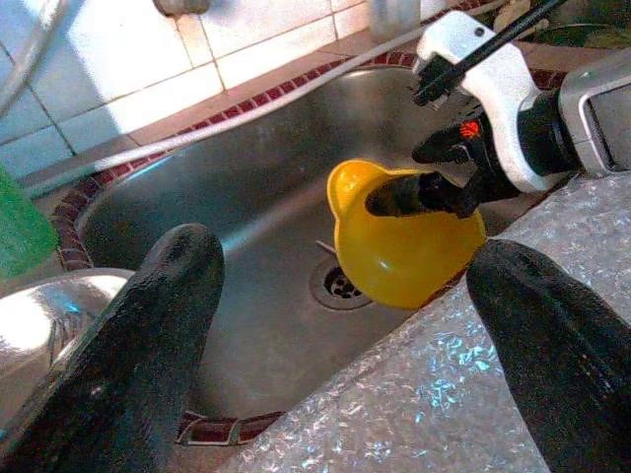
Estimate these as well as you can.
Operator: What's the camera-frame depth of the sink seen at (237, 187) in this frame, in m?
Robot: 0.467 metres.
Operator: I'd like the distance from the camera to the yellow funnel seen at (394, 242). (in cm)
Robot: Roughly 31.7 centimetres.
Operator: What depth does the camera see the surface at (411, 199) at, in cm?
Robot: 27.0 centimetres.
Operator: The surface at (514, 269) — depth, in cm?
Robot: I'd say 8.7 centimetres.
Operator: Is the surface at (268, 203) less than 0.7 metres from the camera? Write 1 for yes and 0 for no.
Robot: 1
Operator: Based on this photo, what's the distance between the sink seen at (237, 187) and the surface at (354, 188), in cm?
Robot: It comes to 20.7 centimetres.
